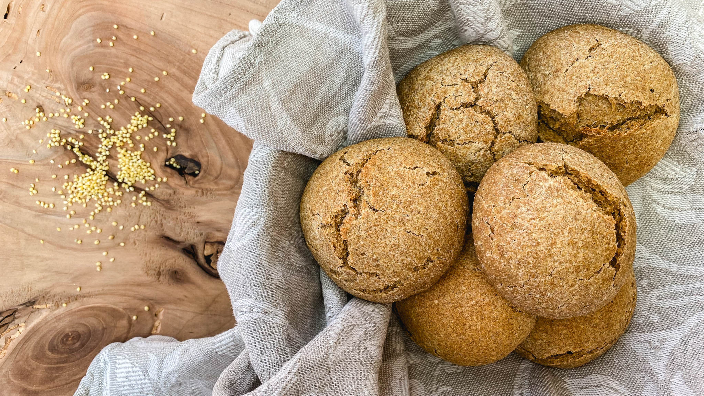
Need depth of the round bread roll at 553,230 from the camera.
Seen from the camera, the round bread roll at 553,230 lies at a depth of 25.3 cm.
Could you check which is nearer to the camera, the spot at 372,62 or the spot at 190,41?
Between the spot at 190,41 and the spot at 372,62, the nearer to the camera turns out to be the spot at 372,62.
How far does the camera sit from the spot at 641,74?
The spot at 641,74 is at a depth of 29.3 cm.
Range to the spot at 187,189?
The depth of the spot at 187,189 is 37.2 cm.
